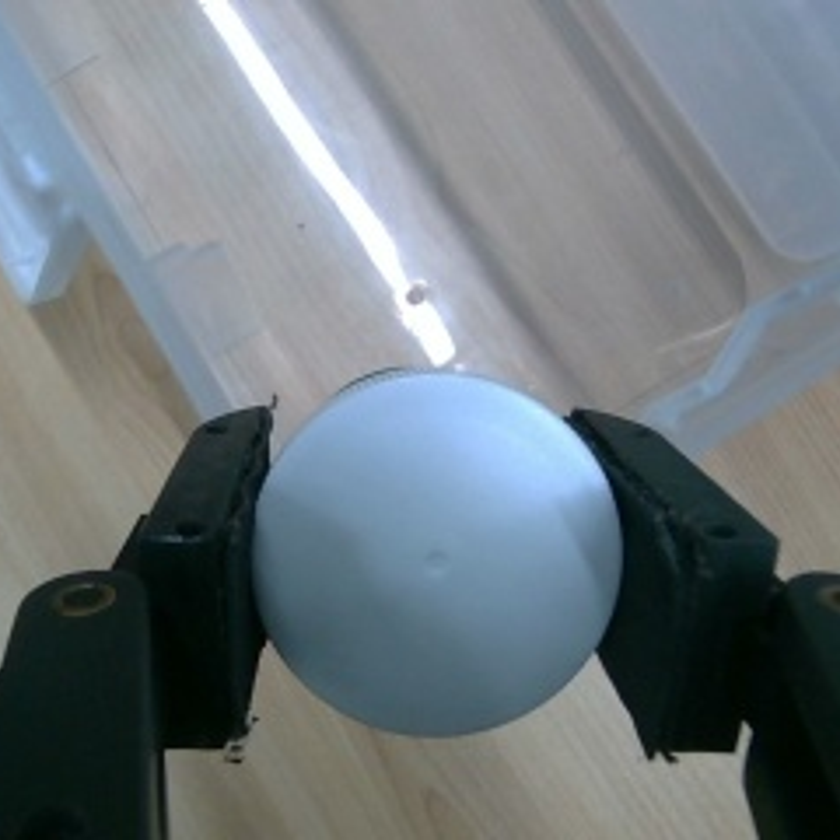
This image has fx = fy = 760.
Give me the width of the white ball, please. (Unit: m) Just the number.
0.040
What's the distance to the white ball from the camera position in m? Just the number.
0.080
